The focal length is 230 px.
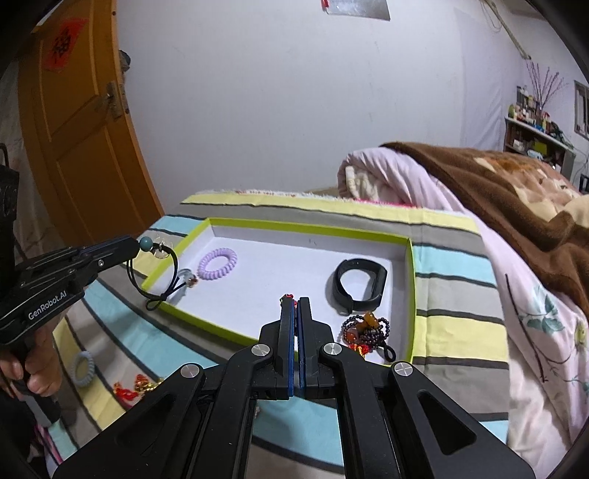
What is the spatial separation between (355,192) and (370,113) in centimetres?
84.0

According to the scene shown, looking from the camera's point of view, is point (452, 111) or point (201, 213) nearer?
point (201, 213)

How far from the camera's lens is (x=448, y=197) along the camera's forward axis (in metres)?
0.383

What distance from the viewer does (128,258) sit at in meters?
0.147

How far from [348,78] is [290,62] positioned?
32.2 centimetres

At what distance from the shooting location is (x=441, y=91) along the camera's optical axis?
0.980 metres

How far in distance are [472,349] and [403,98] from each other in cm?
141.9

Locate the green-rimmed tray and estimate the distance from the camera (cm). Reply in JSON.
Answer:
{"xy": [411, 280], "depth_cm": 19.2}

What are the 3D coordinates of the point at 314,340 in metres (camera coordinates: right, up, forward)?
(0.009, -0.038, 0.086)

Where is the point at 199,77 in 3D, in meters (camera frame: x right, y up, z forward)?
(-0.484, 0.880, 0.860)

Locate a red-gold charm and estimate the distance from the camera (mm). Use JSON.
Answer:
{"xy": [139, 387], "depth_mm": 151}

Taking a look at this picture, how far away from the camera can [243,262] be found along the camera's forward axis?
279 mm

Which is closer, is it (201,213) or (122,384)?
(122,384)

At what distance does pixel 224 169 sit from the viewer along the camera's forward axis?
121.0 cm

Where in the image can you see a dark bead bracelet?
[364,328]

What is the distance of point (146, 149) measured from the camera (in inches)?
41.23

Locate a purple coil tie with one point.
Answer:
(217, 264)

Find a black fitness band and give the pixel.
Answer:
(359, 286)

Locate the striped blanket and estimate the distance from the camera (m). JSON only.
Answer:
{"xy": [460, 306], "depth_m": 0.178}

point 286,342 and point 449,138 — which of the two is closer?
point 286,342

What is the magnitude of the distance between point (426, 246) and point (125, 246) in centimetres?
32.1

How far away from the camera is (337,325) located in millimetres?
194

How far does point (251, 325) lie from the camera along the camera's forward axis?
0.676ft
